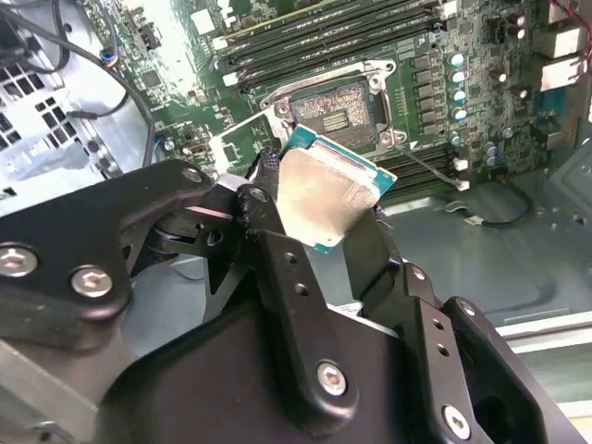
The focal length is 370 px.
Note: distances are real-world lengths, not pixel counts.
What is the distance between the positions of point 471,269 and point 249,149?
19.0cm

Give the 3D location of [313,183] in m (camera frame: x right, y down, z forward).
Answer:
(0.007, -0.014, 0.142)

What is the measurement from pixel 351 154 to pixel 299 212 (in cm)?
3.2

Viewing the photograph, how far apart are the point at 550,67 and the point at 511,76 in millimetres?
31

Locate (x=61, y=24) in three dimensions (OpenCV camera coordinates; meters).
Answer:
(-0.156, -0.131, 0.243)

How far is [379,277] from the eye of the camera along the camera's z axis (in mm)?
126

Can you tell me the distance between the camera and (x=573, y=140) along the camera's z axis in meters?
0.259

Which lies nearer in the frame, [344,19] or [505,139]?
[344,19]

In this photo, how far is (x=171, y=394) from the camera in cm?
5.4

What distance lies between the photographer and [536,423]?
79 millimetres

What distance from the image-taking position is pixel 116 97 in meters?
0.291

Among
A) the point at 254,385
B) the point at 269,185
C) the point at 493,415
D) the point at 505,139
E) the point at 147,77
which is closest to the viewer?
the point at 254,385

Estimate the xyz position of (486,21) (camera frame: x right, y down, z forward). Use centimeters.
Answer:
(12.8, -13.3, 24.3)

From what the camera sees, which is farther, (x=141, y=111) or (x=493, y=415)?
(x=141, y=111)

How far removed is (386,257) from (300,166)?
4.6cm

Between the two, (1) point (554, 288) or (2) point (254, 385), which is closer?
(2) point (254, 385)

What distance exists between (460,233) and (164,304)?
0.835 ft

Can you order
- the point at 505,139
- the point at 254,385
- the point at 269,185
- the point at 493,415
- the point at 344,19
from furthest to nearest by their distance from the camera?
the point at 505,139 > the point at 344,19 > the point at 269,185 > the point at 493,415 > the point at 254,385

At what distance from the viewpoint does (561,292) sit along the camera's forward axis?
0.214 meters

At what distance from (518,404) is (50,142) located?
316 mm

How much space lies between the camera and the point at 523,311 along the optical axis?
0.212 m

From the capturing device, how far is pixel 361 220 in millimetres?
151

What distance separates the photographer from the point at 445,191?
0.319 meters
